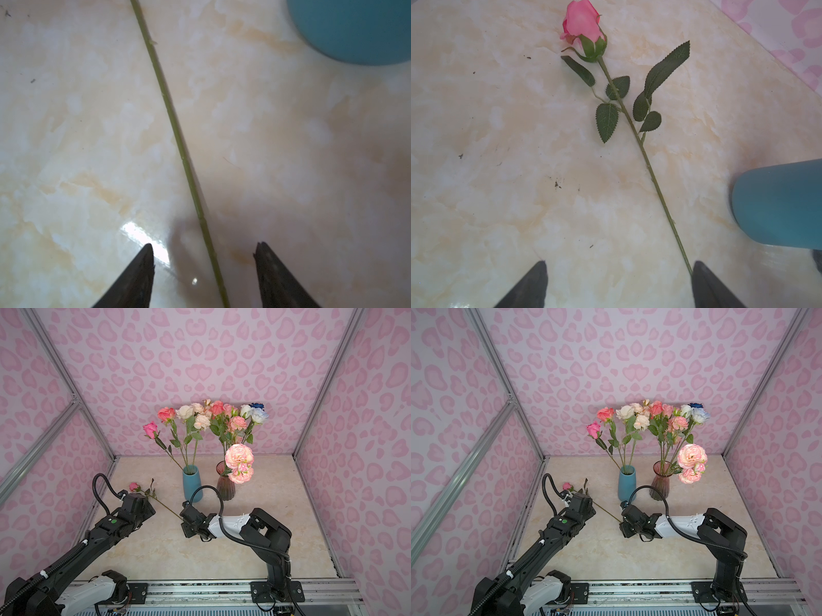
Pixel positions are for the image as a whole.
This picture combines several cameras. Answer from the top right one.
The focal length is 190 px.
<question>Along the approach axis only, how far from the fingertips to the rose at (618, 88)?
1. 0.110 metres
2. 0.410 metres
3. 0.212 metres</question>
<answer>3</answer>
